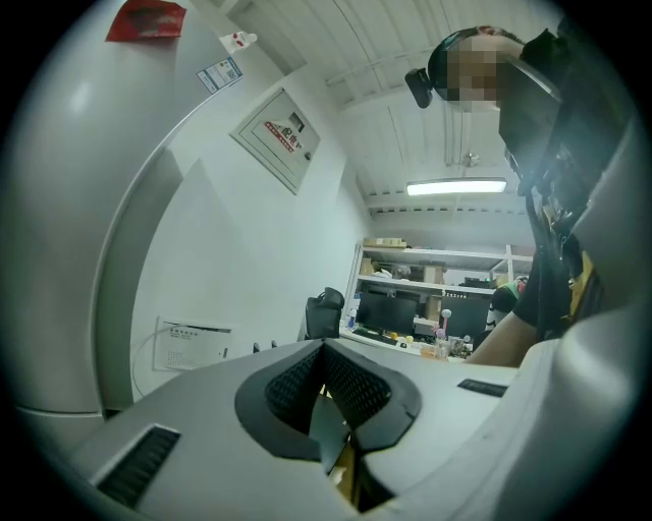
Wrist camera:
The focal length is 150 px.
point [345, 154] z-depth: 1.34 m
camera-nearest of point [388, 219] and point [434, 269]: point [434, 269]
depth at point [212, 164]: 0.47 m
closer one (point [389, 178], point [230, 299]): point [230, 299]
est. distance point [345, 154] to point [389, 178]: 1.04 m
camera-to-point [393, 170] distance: 1.88 m
